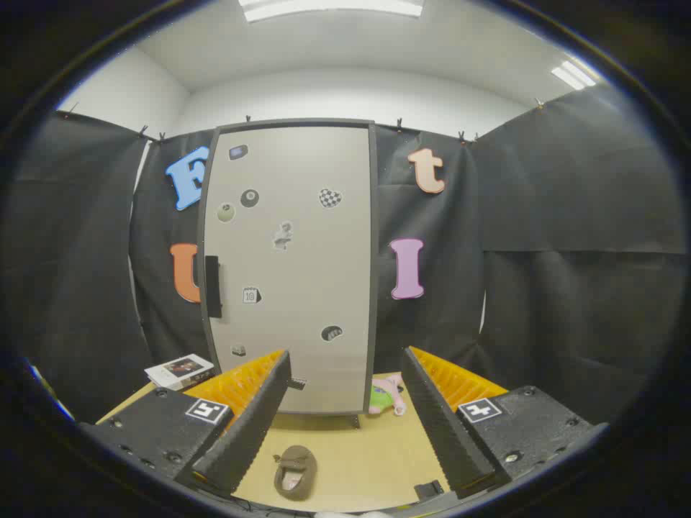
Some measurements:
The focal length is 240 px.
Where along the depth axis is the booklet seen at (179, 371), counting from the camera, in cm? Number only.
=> 62.7
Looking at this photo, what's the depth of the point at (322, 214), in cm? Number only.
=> 47.6
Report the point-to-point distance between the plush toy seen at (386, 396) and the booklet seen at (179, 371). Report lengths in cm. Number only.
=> 77.9
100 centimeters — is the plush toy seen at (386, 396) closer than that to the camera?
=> yes
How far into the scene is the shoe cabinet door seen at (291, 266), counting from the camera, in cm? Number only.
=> 47.7
